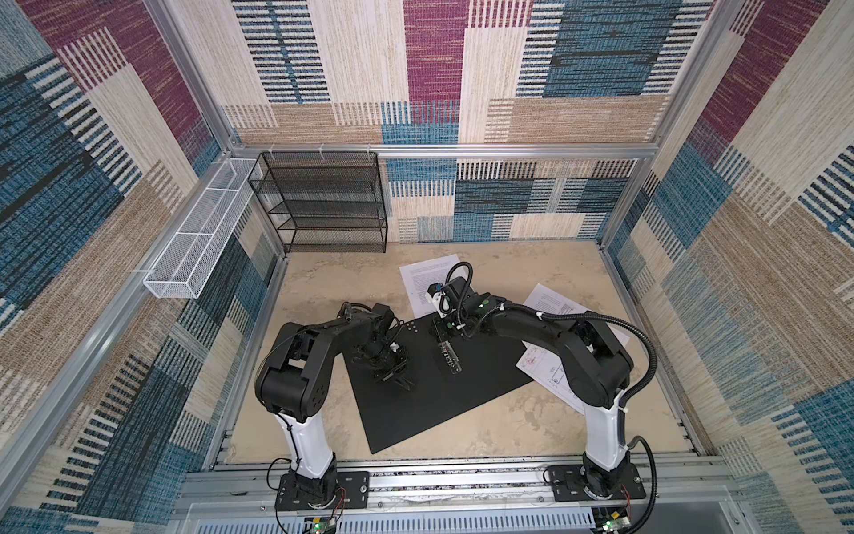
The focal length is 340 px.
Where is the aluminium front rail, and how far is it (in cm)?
(395, 488), 76.1 cm
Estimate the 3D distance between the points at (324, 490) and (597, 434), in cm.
52.5
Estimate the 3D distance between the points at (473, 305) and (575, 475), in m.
0.445
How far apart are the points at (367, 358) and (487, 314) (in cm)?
31.6
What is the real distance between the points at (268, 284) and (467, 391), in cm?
78.0
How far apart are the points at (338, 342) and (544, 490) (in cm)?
58.7
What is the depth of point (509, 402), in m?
0.878
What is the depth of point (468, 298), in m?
0.763
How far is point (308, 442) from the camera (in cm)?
57.1
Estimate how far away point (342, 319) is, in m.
0.660
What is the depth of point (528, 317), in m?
0.622
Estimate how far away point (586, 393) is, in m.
0.539
